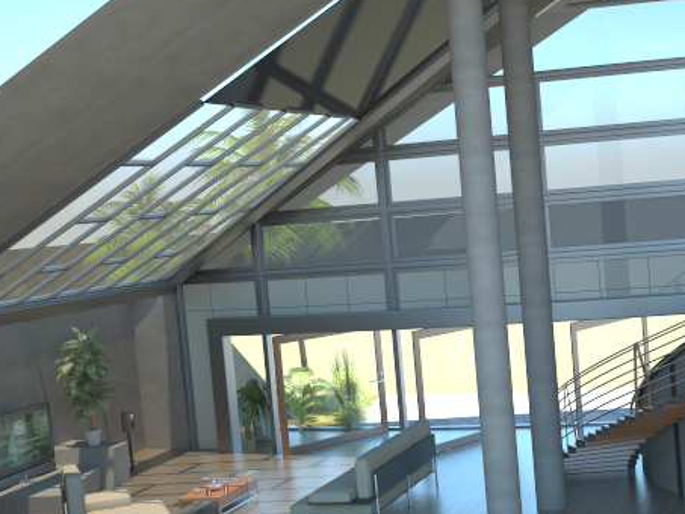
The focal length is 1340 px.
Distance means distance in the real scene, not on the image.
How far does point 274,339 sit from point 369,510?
6073 mm

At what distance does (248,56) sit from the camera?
14709mm

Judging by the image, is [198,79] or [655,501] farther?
[655,501]

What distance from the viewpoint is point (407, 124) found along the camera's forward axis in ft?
69.0

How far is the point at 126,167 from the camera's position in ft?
51.9

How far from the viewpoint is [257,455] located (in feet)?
73.2

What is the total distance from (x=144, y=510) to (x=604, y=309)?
7338 millimetres

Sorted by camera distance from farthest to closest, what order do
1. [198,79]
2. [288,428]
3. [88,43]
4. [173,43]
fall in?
[288,428]
[198,79]
[173,43]
[88,43]

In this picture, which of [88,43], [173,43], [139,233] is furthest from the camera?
[139,233]

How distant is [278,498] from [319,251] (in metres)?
4.67

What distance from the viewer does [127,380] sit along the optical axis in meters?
23.7

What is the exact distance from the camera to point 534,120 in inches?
642

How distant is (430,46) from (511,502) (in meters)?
6.82

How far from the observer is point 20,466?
785 inches

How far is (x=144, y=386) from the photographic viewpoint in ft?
78.7

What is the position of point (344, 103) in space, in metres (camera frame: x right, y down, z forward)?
(0.03, -2.09, 18.54)

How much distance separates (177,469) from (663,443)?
27.6ft

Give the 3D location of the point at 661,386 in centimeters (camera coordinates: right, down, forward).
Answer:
(405, 164, 1672)

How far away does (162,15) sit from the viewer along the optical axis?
12385 mm

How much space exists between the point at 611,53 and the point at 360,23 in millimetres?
5663

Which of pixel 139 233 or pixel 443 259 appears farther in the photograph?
pixel 443 259

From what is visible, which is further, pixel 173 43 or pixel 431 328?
pixel 431 328

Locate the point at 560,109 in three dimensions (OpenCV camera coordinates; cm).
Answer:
(328, -223, 2010)
